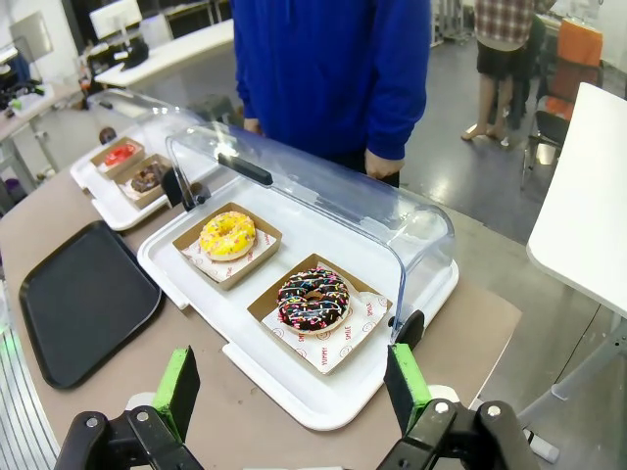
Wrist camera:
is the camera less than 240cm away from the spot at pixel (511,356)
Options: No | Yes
Yes
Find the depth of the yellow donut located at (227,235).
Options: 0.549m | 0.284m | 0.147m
0.549m
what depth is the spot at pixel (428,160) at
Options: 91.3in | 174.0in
91.3in
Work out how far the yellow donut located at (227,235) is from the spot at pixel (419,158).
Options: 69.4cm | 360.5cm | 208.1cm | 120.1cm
208.1cm
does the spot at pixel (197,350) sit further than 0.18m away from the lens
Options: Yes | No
Yes
